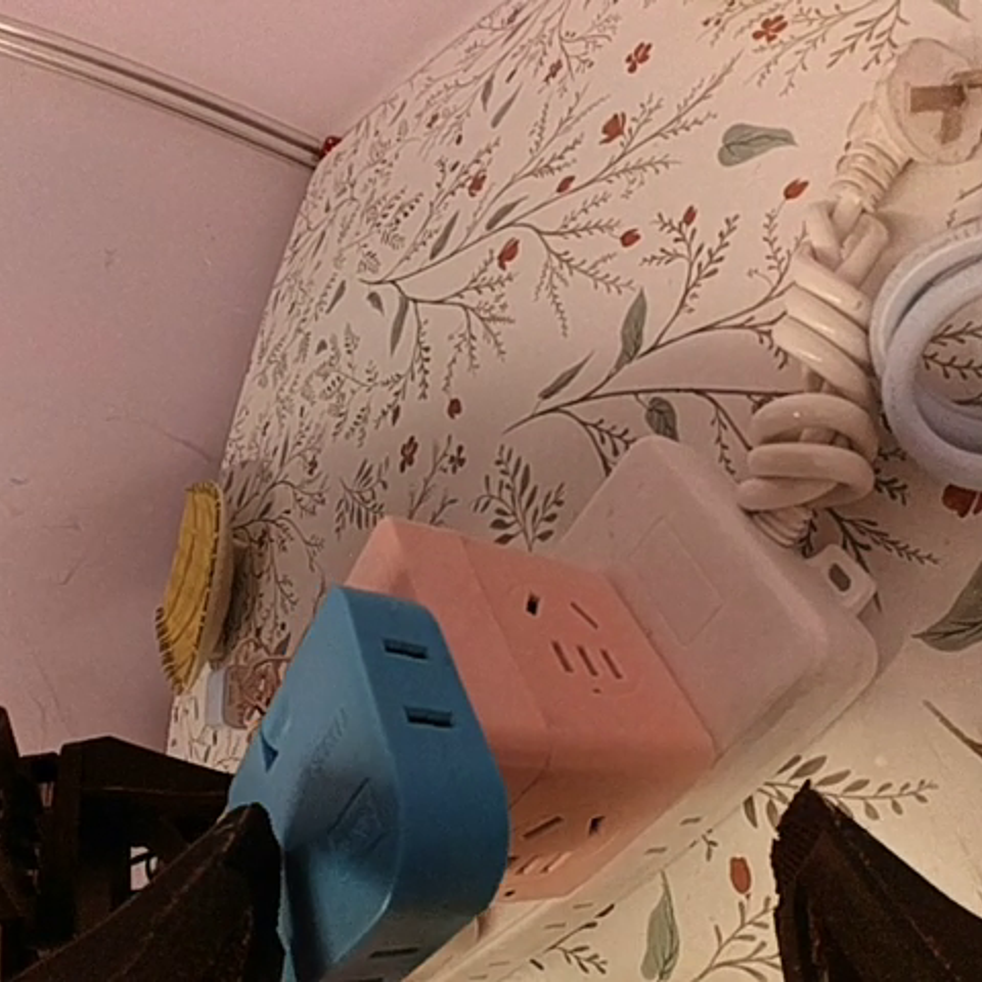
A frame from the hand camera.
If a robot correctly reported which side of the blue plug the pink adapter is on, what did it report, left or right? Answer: Right.
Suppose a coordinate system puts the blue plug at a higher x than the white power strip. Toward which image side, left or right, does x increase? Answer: Left.
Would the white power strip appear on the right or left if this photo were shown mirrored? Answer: Left.
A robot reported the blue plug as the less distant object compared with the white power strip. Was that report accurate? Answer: Yes.
